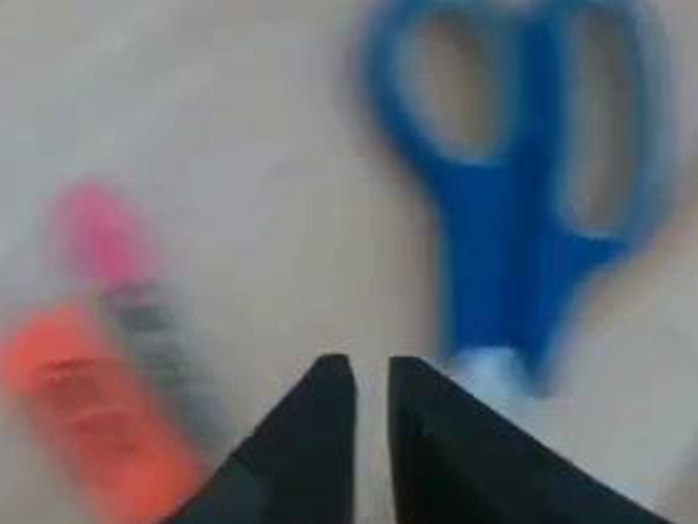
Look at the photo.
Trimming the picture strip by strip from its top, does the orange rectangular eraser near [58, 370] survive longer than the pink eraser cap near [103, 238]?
yes
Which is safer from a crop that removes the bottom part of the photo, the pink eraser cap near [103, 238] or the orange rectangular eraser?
the pink eraser cap
